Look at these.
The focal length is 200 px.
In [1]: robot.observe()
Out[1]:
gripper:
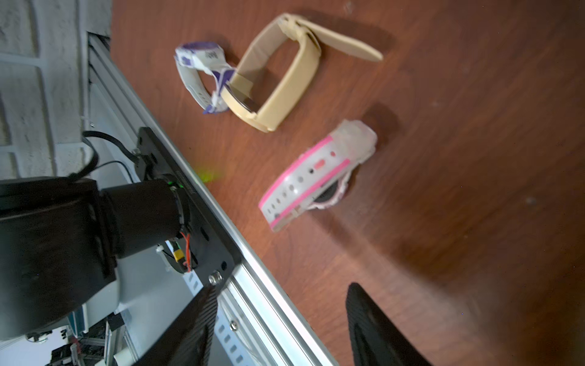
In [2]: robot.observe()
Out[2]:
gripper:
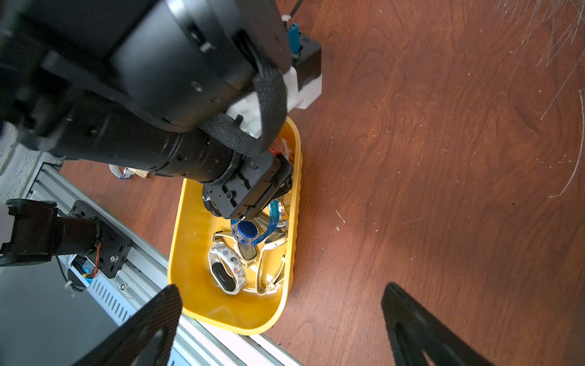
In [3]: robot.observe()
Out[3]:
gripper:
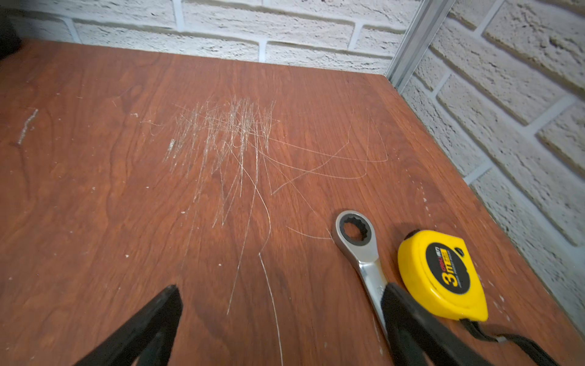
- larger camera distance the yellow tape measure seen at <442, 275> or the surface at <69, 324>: yellow tape measure seen at <442, 275>
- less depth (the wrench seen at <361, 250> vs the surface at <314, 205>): wrench seen at <361, 250>
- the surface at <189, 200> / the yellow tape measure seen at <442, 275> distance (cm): 21
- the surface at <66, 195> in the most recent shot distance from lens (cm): 17
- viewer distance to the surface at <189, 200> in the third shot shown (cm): 18
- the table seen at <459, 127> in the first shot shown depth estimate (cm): 9
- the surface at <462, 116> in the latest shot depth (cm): 29
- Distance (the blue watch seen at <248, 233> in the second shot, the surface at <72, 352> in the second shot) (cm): 40
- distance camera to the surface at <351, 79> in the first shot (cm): 11
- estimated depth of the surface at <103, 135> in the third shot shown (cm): 21
